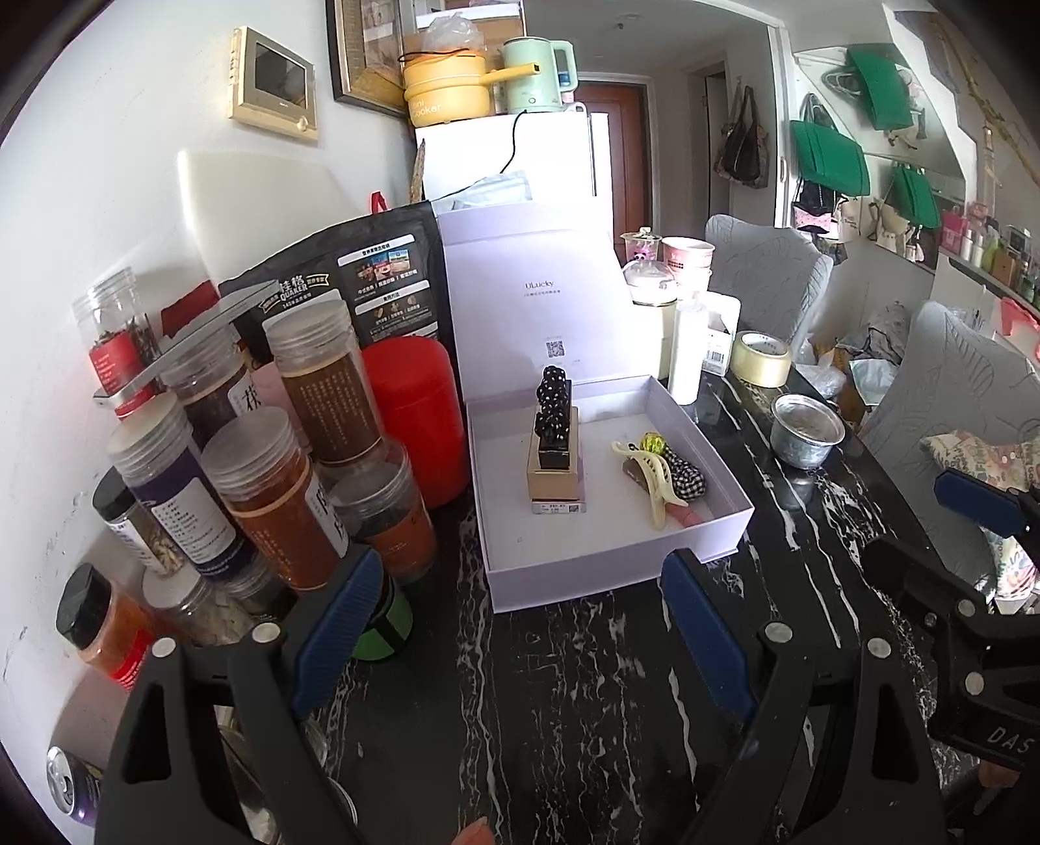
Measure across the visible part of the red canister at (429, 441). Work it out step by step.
Real span: about 16.6 cm
Endpoints: (400, 337), (447, 502)
Span in pixels = sqrt((447 - 400)^2 + (502 - 337)^2) = 172 px
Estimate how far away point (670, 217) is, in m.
2.959
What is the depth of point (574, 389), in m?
0.449
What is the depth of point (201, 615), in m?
0.210
